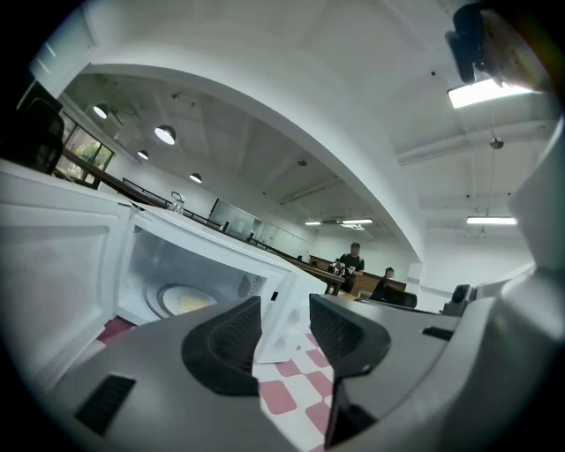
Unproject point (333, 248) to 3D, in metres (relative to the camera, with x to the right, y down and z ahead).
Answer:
(2.139, 0.843, 5.540)

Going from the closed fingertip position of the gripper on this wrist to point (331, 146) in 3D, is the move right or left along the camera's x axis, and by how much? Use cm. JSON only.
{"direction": "right", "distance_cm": 50.4}

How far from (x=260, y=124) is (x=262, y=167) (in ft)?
5.620

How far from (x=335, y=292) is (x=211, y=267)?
4.506 ft

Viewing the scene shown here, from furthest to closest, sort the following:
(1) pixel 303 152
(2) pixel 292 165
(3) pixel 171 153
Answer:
(3) pixel 171 153, (2) pixel 292 165, (1) pixel 303 152

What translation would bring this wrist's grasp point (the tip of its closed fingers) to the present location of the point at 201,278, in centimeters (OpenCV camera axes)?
(-31.0, 12.9, 32.0)

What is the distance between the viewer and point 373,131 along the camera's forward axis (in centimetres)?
166.1

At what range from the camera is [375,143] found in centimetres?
167.7

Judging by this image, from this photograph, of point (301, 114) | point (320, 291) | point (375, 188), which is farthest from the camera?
point (375, 188)

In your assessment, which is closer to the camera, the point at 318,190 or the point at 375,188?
the point at 375,188

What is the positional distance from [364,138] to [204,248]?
2.325 m

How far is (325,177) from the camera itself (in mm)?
3551

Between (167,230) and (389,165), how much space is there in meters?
2.869

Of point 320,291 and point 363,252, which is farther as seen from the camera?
point 363,252

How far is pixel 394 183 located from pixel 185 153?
7068 mm

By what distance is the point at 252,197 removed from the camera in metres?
5.728

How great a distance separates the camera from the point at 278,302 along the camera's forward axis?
27.2cm

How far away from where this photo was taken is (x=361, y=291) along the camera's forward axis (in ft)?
12.524

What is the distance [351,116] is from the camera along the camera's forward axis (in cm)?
146.4

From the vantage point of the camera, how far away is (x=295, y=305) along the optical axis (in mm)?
266

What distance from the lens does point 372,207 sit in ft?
5.864

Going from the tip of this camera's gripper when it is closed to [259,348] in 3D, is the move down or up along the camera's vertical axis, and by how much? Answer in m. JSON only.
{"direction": "down", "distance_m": 0.230}

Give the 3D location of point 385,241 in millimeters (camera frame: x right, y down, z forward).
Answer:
(3641, 444, 4109)

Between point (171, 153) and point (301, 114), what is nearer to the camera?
point (301, 114)

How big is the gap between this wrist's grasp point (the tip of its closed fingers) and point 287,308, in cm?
18.8

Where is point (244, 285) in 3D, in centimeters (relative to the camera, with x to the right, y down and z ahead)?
(-11.6, 16.9, 37.3)

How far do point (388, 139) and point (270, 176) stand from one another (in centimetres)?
370.6
